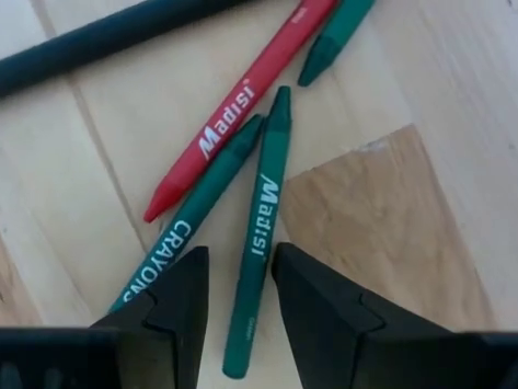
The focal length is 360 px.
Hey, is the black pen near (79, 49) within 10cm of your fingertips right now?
yes
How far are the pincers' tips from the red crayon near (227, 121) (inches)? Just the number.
1.8
